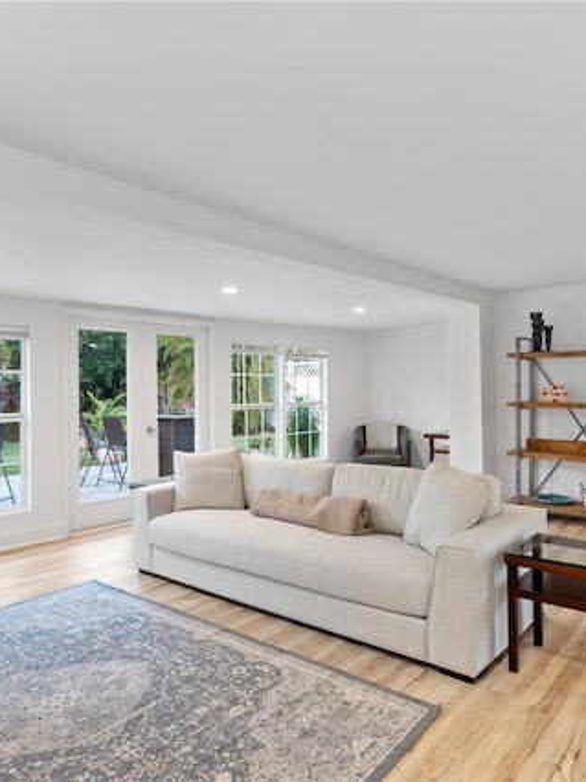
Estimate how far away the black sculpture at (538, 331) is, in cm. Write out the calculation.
Edges: (536, 311), (538, 351)
Real span ≈ 37.0 cm
Span in the image = √((538 - 536)² + (351 - 311)²) = 40 px
Focal length ≈ 580 px
Distance = focal length × real span / span in the image = 580 × 37.0 / 40 = 536.5 cm
